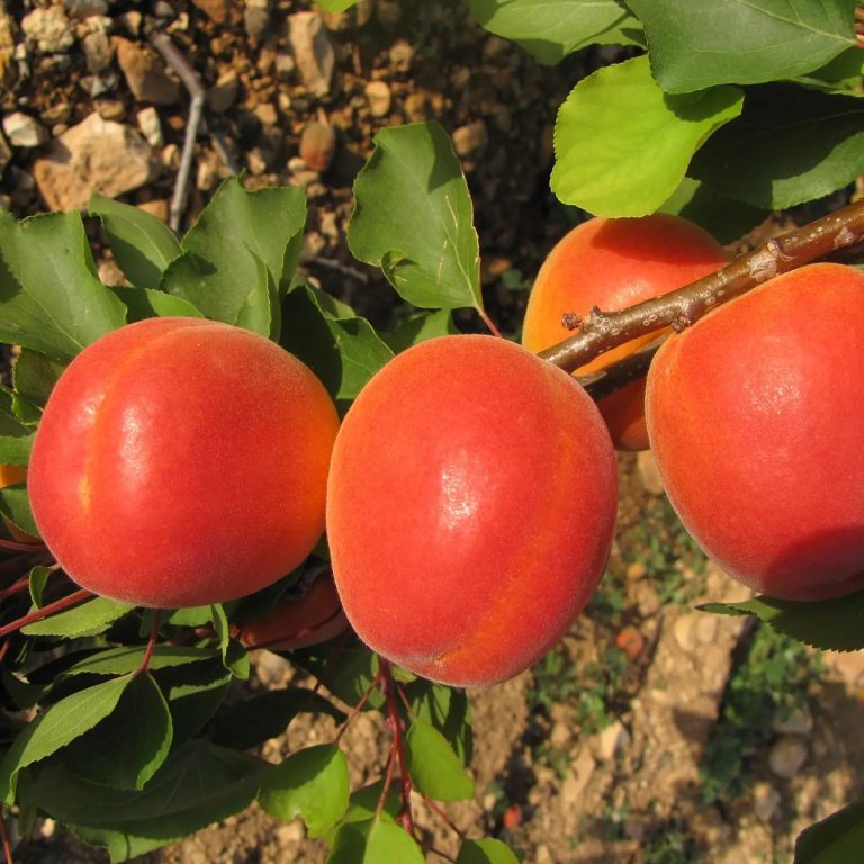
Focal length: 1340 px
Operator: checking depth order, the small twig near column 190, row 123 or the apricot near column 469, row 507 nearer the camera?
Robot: The apricot
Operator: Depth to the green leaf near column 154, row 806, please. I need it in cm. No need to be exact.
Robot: 32 cm
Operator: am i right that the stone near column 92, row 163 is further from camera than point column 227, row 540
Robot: Yes
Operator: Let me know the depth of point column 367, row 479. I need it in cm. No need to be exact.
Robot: 25 cm
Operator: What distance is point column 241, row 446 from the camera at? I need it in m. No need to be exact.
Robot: 0.26 m
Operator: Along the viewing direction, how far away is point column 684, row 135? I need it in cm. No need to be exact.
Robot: 28 cm
